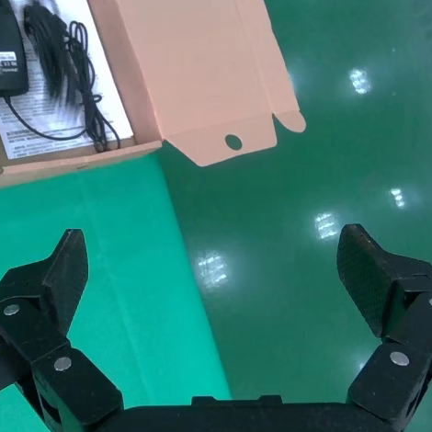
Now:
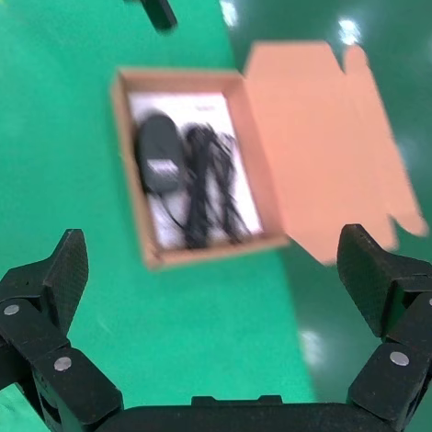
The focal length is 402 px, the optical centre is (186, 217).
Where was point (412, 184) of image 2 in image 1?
[293, 81]
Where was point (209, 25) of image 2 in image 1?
out of view
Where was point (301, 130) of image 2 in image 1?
[172, 15]
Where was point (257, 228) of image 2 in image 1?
[128, 132]
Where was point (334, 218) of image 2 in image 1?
[212, 119]
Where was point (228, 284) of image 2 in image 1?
[98, 199]
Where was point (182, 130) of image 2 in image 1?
[21, 12]
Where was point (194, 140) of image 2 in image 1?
[39, 27]
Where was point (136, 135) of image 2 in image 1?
out of view
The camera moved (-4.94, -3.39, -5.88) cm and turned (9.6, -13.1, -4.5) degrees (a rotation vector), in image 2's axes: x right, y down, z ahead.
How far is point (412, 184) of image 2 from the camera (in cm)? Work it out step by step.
Match in image 1: (293, 81)
Lens distortion: small
Corrected for the turn = (293, 81) rotated by (-9.6, 13.1, 4.5) degrees = (401, 157)
Shift in y = 157 − 184 = -27 px
Pixels from centre = 157 − 217 = -60 px
Depth = (focal length × move down − pixels from centre × move ahead) / shift = (402 × (-3.39) − (-60) × (-5.88)) / (-27) = (-1362.78 − 352.8) / (-27) = -1715.58 / (-27) = 63.5 cm
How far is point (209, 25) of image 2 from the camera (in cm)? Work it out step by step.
Match in image 1: out of view, so can't triangulate
Estimated depth ≈ 63.3 cm
